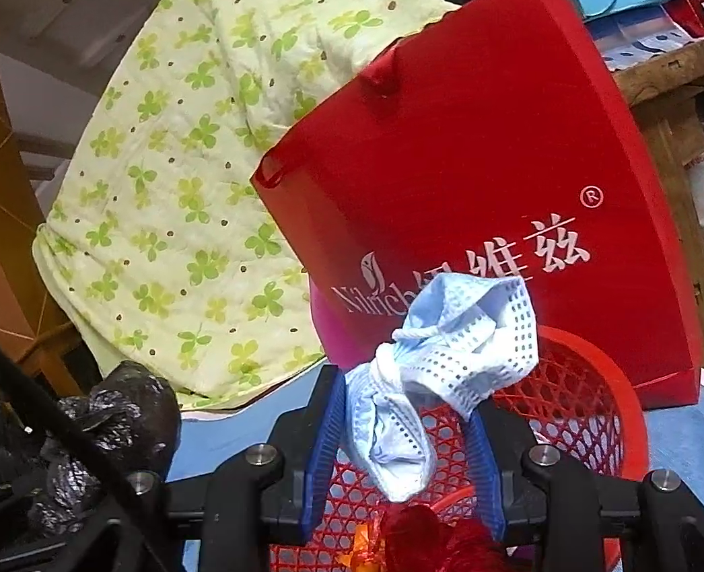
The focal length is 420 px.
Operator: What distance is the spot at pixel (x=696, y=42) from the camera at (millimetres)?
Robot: 343 millimetres
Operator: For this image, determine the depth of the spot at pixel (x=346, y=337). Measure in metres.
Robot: 0.543 metres
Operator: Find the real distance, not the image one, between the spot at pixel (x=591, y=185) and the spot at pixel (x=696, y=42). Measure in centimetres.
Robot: 45.6 centimetres
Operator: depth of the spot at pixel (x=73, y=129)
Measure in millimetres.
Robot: 3136 millimetres
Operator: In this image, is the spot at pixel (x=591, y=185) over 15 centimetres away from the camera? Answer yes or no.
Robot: yes
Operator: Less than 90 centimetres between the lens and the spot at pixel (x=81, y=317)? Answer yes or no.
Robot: no
